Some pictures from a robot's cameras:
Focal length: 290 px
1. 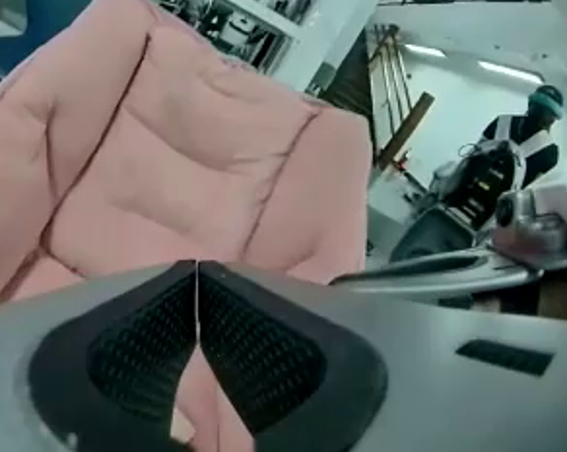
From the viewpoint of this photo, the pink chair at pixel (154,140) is 48.0 centimeters away.
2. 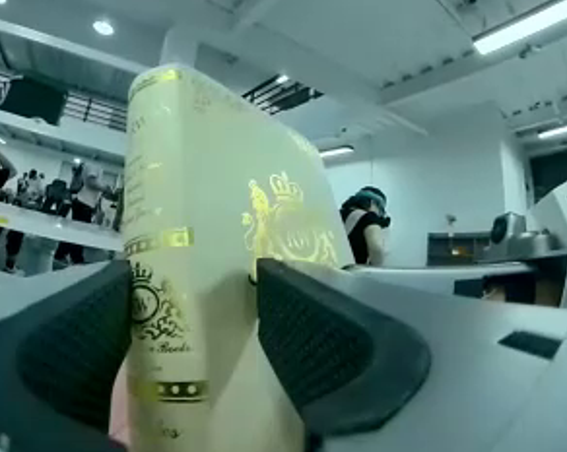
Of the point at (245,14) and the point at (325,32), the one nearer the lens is the point at (245,14).
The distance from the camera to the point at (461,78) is 255.3 centimeters.
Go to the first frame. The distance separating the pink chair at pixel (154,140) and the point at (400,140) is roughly 424.0 centimeters.
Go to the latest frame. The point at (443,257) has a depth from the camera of 386.3 centimeters.
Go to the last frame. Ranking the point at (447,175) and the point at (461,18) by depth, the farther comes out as the point at (447,175).
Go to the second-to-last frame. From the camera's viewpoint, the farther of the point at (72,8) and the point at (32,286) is the point at (72,8).
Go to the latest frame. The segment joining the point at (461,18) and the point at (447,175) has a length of 223.8 centimeters.
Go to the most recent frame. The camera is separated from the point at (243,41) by 207.7 centimeters.
